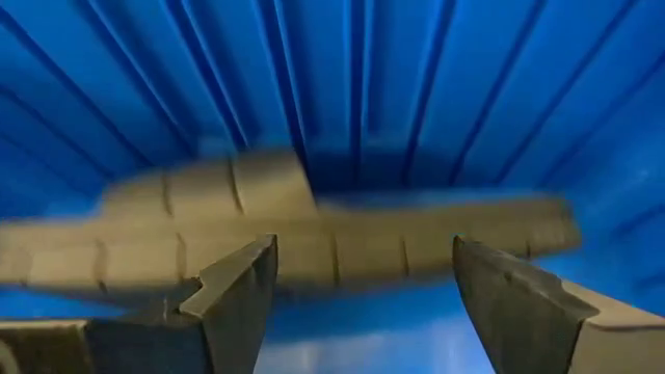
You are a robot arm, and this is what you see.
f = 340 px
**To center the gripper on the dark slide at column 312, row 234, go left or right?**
The answer is left.

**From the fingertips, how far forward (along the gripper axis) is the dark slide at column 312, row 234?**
1.2 centimetres along the approach axis.

